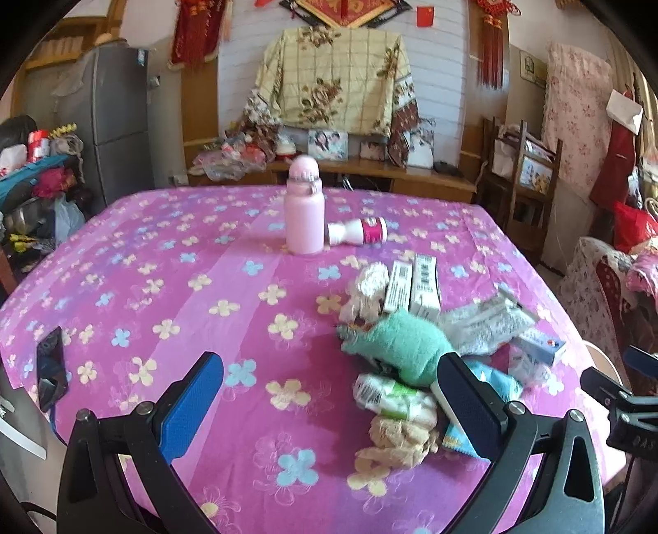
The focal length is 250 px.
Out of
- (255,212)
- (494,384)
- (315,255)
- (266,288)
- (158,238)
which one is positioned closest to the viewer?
(494,384)

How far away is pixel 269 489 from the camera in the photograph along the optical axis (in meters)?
0.152

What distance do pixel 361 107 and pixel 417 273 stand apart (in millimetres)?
1449

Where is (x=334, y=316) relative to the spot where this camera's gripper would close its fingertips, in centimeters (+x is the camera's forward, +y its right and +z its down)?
(19.4, 0.8, 1.0)

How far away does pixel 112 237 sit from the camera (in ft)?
1.696

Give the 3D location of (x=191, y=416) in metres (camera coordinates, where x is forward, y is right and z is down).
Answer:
(0.073, -0.050, 0.049)

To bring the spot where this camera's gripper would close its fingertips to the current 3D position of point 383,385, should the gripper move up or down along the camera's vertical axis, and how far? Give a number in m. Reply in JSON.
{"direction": "down", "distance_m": 0.052}

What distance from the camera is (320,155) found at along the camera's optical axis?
4.788 ft

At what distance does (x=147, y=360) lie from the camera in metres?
0.244

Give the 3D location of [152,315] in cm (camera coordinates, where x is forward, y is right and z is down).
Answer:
(30.5, -26.0, 4.9)

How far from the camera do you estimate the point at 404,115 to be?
120.5 centimetres

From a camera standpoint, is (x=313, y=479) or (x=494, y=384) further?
(x=494, y=384)

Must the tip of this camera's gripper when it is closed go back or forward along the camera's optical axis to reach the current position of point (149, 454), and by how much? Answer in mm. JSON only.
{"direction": "back", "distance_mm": 88}

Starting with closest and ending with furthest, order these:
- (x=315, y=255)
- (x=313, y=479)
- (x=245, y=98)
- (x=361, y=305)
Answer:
1. (x=313, y=479)
2. (x=361, y=305)
3. (x=315, y=255)
4. (x=245, y=98)

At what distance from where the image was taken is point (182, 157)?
1.613 meters

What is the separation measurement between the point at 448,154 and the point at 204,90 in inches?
72.73

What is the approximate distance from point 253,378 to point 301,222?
0.260 meters

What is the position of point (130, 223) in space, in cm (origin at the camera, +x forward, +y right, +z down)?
(58.5, -60.8, -18.0)

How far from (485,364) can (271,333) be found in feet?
0.890

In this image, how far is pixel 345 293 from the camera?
36.4 centimetres

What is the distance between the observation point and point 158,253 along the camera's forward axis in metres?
0.445

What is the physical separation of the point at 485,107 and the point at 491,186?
0.618 meters

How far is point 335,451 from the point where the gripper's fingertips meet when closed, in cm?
12.7

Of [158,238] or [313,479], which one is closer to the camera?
[313,479]

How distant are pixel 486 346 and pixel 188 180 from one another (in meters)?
2.168

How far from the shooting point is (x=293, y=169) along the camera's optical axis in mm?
366

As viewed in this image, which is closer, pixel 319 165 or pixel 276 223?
pixel 276 223
